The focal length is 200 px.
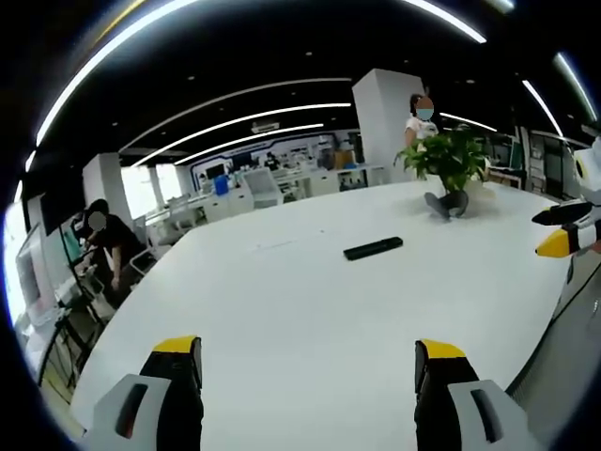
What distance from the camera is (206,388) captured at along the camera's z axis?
0.599 ft

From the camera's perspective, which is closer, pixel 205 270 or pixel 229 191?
pixel 205 270

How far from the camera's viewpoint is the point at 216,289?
1.348ft

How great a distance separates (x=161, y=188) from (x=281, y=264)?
212.45 inches

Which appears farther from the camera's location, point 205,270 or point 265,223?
point 265,223

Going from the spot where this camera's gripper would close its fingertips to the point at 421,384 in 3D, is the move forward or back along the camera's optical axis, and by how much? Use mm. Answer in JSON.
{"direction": "back", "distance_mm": 63}

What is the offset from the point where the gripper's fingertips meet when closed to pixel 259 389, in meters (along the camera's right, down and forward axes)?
(-0.060, 0.129, 0.062)

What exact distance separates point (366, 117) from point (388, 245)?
3383 millimetres

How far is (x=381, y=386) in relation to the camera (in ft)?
0.55

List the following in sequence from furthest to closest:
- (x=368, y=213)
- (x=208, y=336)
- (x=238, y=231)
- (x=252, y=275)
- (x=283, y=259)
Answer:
(x=238, y=231) → (x=368, y=213) → (x=283, y=259) → (x=252, y=275) → (x=208, y=336)

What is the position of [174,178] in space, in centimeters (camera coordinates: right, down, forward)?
(-389.2, -178.4, 447.3)

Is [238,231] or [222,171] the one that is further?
[222,171]

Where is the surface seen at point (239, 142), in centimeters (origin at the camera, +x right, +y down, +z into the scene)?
(-202.5, -283.9, 491.5)

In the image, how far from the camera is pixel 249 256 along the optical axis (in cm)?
55.3

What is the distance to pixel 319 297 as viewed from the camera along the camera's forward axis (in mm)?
339

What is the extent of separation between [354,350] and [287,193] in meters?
2.56

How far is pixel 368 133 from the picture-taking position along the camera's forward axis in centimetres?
302.0

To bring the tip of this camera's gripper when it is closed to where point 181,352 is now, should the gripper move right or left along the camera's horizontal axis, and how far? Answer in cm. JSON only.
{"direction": "left", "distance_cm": 6.1}

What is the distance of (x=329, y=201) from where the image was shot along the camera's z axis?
991 millimetres

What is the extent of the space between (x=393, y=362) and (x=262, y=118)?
19.501 feet

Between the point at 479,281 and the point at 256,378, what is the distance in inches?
15.71

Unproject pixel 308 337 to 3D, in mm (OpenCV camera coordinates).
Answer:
(-3, 136, 258)

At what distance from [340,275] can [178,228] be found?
8.876 feet

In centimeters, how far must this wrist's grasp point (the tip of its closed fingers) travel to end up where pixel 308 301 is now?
21.7

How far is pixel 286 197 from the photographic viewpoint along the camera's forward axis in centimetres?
253.4

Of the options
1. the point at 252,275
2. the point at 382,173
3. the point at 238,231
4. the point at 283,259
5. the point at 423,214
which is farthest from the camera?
the point at 382,173

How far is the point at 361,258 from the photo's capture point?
0.43 m
